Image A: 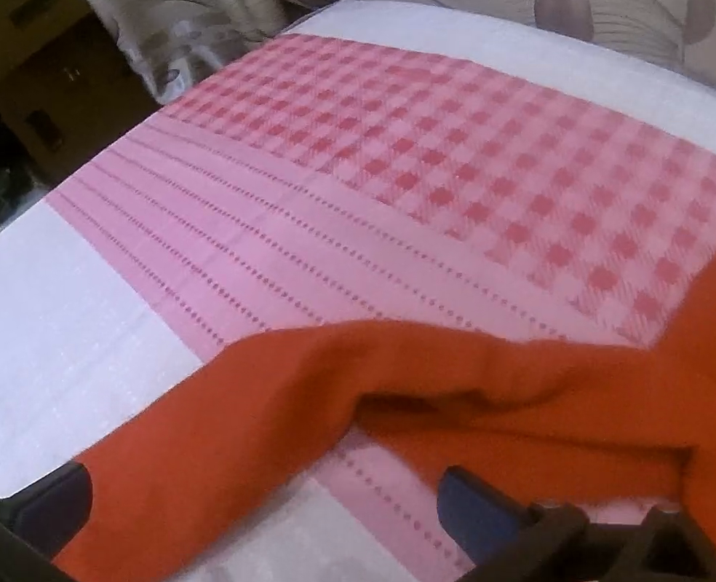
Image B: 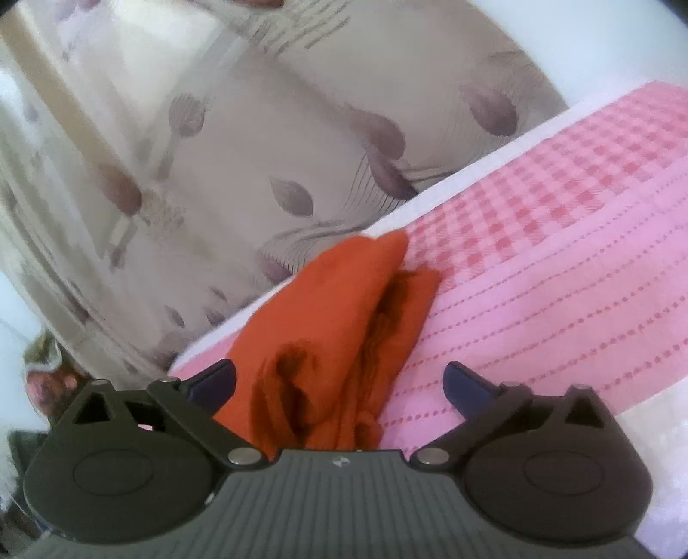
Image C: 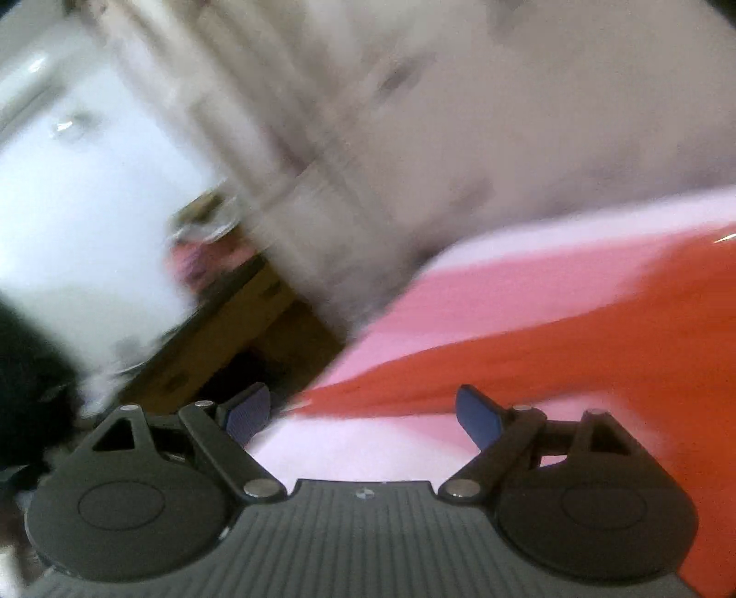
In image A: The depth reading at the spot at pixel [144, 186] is 38 cm.
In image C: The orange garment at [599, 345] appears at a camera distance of 22 cm.
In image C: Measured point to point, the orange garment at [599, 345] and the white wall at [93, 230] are 168 cm apart.
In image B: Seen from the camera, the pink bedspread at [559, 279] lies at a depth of 14 cm.
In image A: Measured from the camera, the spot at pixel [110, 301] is 30 cm away.
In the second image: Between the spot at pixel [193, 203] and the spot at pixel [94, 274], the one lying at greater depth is the spot at pixel [94, 274].
